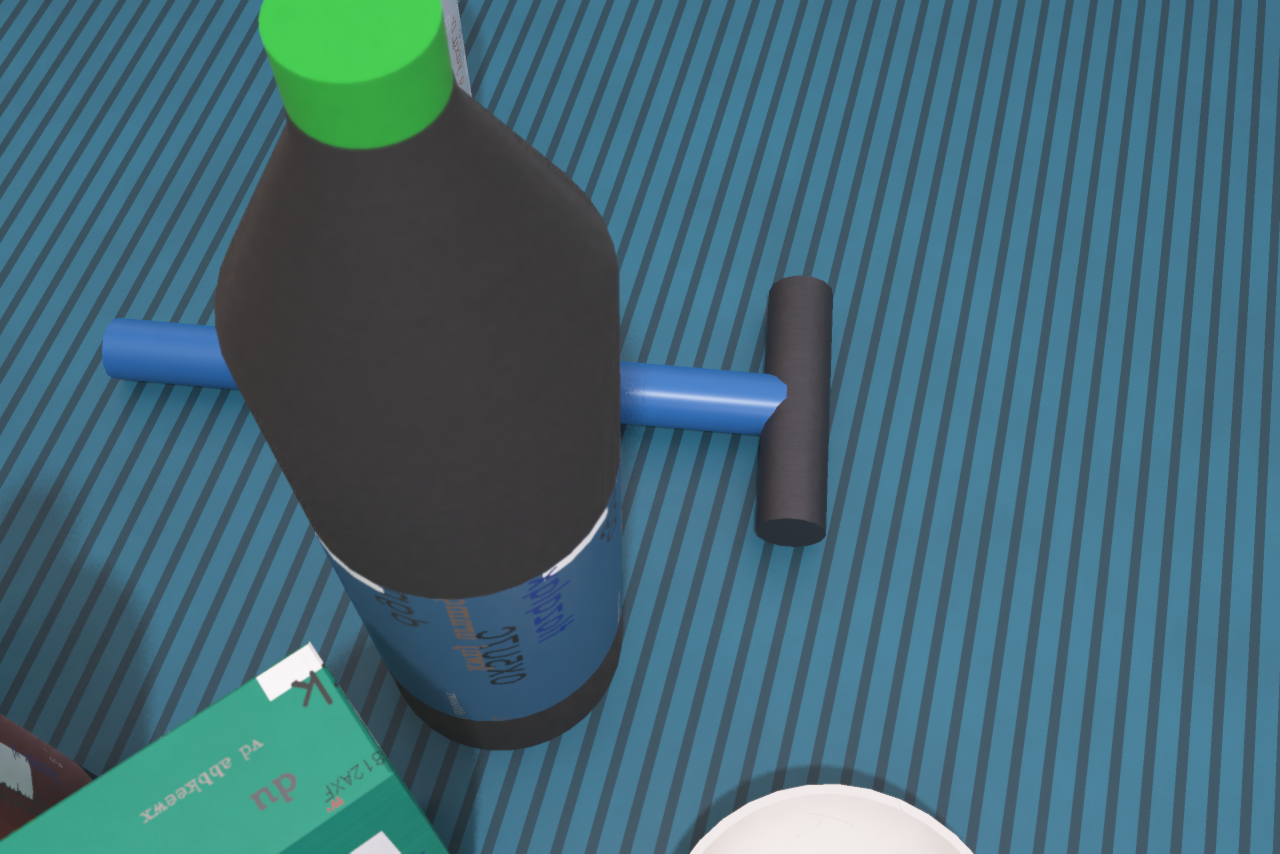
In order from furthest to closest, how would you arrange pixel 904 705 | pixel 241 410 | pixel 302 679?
pixel 241 410 → pixel 904 705 → pixel 302 679

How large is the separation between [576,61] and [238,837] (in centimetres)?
43.5

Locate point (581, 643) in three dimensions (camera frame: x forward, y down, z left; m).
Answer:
(0.402, 0.067, 0.018)

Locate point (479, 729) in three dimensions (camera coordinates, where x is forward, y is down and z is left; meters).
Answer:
(0.442, 0.103, 0.055)

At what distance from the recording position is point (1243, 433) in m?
0.531

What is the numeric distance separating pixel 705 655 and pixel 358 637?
13.1 centimetres

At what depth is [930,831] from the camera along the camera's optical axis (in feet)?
1.373

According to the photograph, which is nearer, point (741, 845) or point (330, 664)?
point (741, 845)

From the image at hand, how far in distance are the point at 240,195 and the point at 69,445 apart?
0.137 metres

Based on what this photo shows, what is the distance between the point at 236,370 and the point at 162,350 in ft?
0.888

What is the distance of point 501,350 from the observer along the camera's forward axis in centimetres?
25.4

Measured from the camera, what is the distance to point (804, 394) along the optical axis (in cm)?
50.7

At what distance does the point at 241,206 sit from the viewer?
1.905ft

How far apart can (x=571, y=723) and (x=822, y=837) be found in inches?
3.80

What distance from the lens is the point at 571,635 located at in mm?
388

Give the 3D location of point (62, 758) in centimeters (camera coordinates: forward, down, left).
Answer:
(40.4, 10.3, 18.0)

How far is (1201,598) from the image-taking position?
0.497 m

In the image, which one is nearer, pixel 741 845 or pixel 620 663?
pixel 741 845

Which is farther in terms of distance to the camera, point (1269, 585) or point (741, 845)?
point (1269, 585)

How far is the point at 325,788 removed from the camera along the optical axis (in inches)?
11.40

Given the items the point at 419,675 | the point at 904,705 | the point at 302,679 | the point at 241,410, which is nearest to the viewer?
the point at 302,679

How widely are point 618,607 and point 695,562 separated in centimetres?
7.5

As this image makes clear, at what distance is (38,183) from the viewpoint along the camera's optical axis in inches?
23.06
